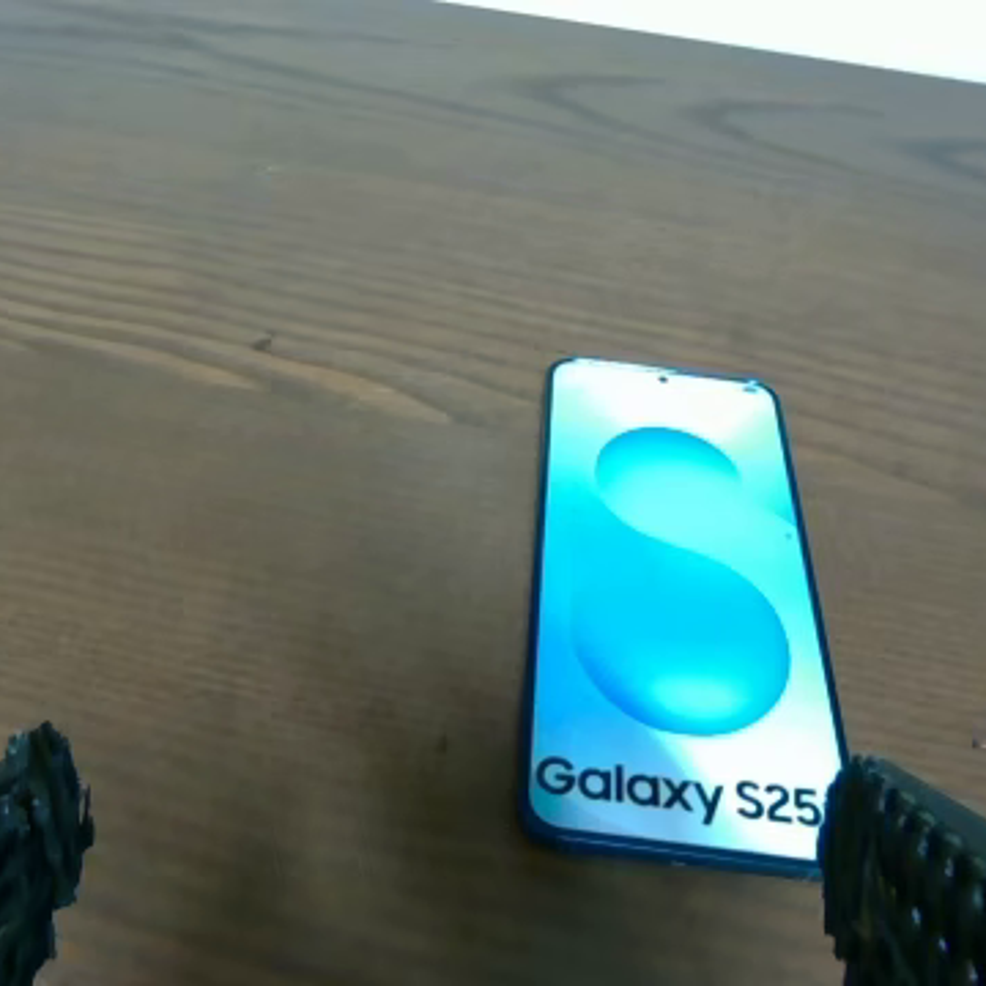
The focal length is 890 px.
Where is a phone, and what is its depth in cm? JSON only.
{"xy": [686, 751], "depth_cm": 20.0}
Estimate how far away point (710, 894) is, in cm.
18.9
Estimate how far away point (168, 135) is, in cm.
38.3
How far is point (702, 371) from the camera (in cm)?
30.4
